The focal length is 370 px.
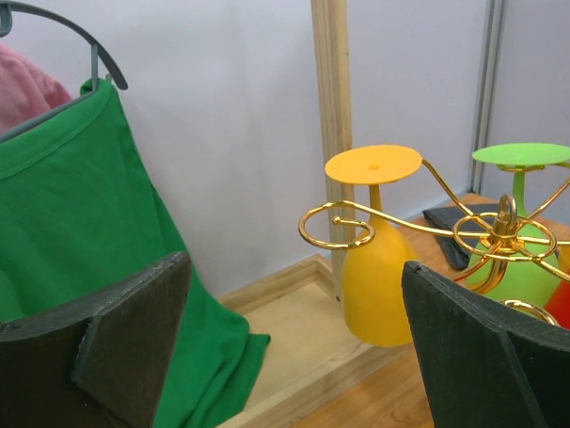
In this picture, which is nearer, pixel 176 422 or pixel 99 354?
pixel 99 354

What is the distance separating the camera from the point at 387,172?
10.68 inches

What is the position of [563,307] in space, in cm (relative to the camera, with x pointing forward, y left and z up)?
(28.0, -22.1, -7.4)

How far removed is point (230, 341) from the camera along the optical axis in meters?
0.54

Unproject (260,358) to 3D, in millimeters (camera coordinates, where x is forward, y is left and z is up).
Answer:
(550, 37, -218)

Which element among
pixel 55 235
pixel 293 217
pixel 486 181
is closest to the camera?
pixel 55 235

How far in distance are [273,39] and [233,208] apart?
0.29 meters

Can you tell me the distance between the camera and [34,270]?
28.5cm

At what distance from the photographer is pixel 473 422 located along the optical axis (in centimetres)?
8.7

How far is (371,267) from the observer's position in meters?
0.31

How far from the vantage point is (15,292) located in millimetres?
267

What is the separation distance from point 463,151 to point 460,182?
86 mm

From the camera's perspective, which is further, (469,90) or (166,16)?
(469,90)

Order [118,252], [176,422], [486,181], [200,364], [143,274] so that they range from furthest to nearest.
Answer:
[486,181] > [200,364] > [176,422] > [118,252] > [143,274]

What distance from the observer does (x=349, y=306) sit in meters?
0.34

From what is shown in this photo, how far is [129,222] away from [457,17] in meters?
0.77

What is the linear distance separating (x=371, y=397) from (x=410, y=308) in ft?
1.34

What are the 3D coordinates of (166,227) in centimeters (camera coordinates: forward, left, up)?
(50.4, 16.2, -1.8)

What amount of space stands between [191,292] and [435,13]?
70.6 cm

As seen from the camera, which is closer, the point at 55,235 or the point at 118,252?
the point at 55,235

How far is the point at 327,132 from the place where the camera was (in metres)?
0.48

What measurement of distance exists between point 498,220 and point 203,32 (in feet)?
1.59

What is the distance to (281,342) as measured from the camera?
1.905 ft
